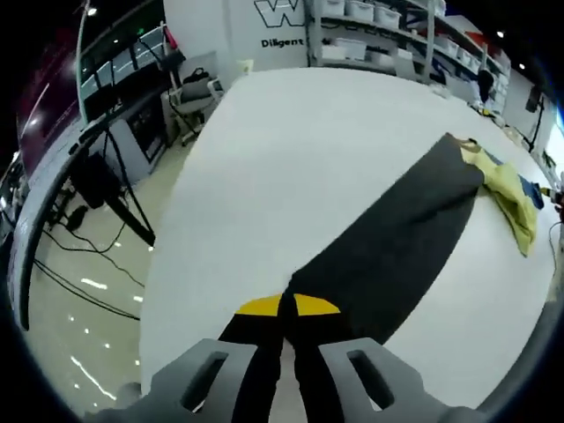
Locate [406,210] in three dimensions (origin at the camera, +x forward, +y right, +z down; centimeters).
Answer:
(16.5, 12.5, -0.1)

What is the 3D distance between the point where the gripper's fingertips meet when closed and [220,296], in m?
0.06

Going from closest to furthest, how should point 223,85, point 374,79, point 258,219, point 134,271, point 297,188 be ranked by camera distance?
point 258,219
point 297,188
point 374,79
point 134,271
point 223,85

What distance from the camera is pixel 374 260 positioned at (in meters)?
0.14

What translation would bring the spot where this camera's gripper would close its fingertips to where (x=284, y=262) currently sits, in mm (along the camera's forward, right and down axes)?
(30, 1, -7)

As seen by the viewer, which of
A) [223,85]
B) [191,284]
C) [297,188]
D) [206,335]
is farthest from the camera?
[223,85]

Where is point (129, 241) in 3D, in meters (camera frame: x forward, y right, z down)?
(1.147, -1.302, 0.251)

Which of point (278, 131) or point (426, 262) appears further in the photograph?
point (278, 131)

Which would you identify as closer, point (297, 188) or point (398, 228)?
point (398, 228)

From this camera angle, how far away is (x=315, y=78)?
557mm

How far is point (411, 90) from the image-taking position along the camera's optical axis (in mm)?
560

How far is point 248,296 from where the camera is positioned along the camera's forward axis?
0.14 meters

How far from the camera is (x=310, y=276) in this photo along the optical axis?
13.7 centimetres

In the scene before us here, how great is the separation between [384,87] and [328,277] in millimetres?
728

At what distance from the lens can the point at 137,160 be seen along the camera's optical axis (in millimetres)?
1387

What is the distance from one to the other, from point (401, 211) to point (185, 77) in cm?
245.7

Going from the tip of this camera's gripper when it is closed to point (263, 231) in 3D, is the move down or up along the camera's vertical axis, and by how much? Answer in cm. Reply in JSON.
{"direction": "up", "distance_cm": 3.1}

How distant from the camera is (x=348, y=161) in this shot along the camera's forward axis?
232 millimetres

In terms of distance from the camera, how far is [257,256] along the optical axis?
159 mm

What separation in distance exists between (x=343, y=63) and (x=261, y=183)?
6.861 ft

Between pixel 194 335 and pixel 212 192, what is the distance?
0.523ft

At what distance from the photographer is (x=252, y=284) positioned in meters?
0.14

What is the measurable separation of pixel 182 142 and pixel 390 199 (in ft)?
7.09

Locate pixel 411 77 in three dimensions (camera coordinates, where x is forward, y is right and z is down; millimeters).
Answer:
(1392, 1471, -1560)

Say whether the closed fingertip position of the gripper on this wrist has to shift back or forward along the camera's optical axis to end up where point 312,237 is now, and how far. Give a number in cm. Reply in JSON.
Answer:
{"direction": "forward", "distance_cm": 4.3}

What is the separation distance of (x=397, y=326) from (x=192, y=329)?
0.16 meters

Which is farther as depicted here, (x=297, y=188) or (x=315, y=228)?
(x=297, y=188)
